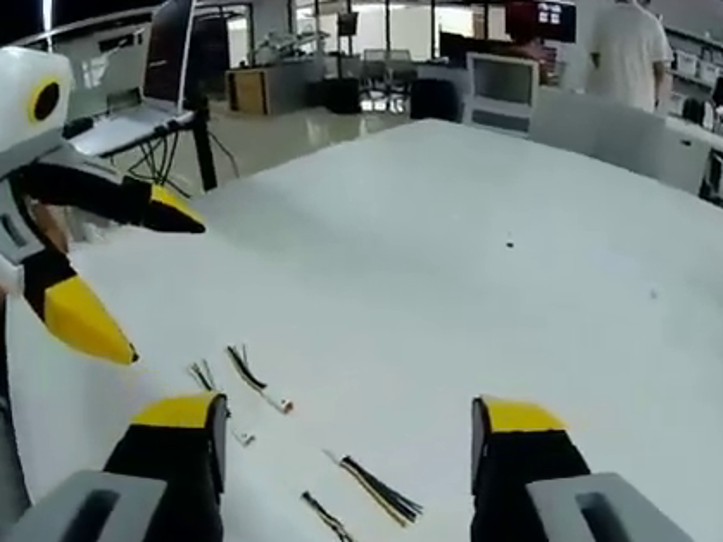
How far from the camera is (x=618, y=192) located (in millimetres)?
617

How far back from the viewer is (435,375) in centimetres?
29.6

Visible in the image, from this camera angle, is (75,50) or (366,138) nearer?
(366,138)

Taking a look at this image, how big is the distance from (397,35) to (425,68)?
1.728 metres

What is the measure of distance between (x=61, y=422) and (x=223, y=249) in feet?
0.995

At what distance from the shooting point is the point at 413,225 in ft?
1.657

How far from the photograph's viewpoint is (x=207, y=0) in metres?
4.445

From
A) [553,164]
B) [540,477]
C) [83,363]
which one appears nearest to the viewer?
[540,477]

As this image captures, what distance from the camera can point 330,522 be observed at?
0.195 meters

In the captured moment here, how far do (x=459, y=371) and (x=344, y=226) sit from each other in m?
0.276

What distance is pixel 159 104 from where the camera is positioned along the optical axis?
22.55 inches

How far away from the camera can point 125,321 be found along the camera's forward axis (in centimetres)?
33.9

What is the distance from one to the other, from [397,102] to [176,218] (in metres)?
5.039

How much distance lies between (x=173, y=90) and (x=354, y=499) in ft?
2.088

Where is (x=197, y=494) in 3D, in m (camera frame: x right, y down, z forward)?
(-0.035, 0.051, 0.064)

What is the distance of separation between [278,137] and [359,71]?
222.1 centimetres

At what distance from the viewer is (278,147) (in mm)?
3277

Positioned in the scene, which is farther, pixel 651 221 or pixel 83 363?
pixel 651 221

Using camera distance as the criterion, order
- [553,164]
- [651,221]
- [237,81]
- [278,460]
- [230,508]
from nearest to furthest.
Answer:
[230,508], [278,460], [651,221], [553,164], [237,81]

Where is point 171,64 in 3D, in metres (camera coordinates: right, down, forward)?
(-0.337, -0.363, 0.507)

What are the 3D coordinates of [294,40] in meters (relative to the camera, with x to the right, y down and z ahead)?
(-0.956, -3.364, 4.497)

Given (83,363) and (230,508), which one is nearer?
(230,508)

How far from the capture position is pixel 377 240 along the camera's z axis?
0.473 metres
